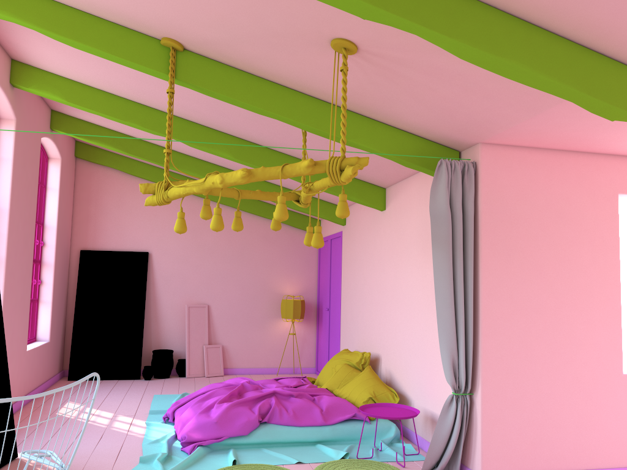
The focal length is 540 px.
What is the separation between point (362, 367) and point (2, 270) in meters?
4.46

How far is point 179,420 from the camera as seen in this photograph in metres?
5.89

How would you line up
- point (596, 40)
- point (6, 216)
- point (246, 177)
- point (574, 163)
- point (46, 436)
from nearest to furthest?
point (596, 40) → point (246, 177) → point (574, 163) → point (46, 436) → point (6, 216)

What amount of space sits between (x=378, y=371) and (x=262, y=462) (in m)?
2.37

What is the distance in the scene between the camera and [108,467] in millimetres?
4812

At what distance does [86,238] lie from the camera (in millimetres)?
9624

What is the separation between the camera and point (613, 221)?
4987mm

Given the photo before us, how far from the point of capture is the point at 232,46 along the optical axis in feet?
14.0

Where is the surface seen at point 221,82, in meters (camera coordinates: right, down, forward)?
(-0.78, -1.34, 4.61)

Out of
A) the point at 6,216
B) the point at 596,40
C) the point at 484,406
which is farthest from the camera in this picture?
the point at 6,216

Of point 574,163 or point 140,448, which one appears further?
point 140,448

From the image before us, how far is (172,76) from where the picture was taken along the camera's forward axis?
4502 millimetres

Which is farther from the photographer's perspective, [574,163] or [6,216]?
[6,216]

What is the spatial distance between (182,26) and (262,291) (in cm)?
661

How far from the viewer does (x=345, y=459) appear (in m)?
5.09

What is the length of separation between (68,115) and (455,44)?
6706 mm

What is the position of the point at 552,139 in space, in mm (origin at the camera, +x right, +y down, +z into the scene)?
(2017, -861, 4580)

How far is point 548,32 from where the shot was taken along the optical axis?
2988 millimetres

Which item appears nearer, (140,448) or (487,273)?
(487,273)

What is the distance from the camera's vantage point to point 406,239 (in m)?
6.26

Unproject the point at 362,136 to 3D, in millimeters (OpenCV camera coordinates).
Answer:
(435, -940, 4856)

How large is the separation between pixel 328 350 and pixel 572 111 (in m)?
6.50

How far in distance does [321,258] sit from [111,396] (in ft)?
14.4
